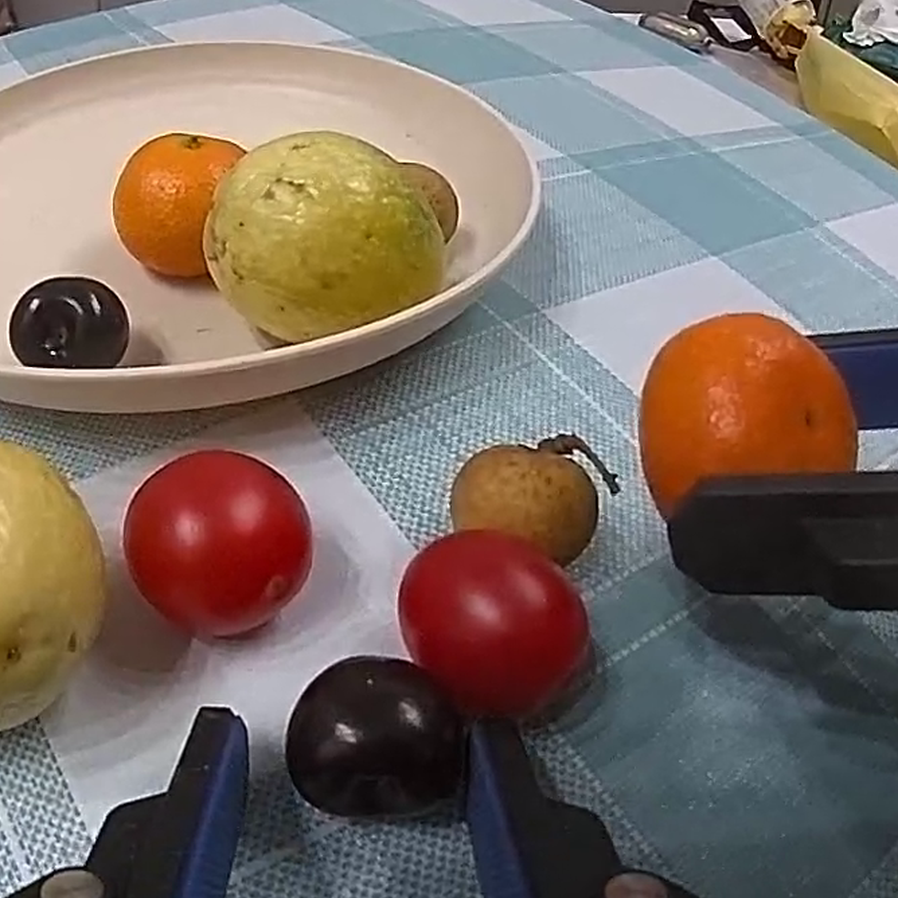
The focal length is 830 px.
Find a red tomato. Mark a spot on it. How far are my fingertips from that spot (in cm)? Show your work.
Where the fingertips would meet: at (352, 732), depth ≈ 13.1 cm
Red tomato: at (215, 535), depth ≈ 12.7 cm
Ahead = object depth − fingertip depth = 12.7 − 13.1 = -0.4 cm
Right of the fingertips ≈ -2.1 cm
Down from the fingertips ≈ -3.2 cm
Total distance = √(ahead² + right² + down²) = √((-0.4)² + (-2.1)² + (-3.2)²) = 3.8 cm
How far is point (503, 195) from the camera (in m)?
0.216
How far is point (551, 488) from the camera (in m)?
0.140
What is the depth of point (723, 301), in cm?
22.3
